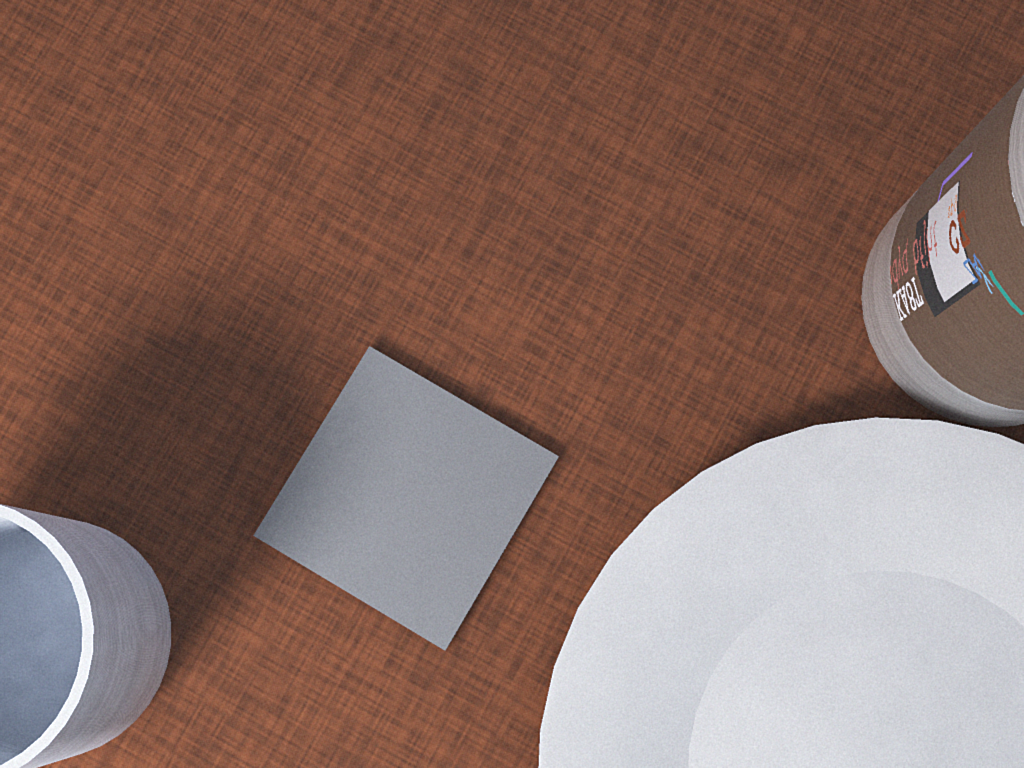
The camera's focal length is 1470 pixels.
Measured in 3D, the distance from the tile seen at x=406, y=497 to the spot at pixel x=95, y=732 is 0.123 m.
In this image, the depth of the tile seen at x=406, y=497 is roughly 0.494 m.
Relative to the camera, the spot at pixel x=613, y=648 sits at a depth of 0.476 m.
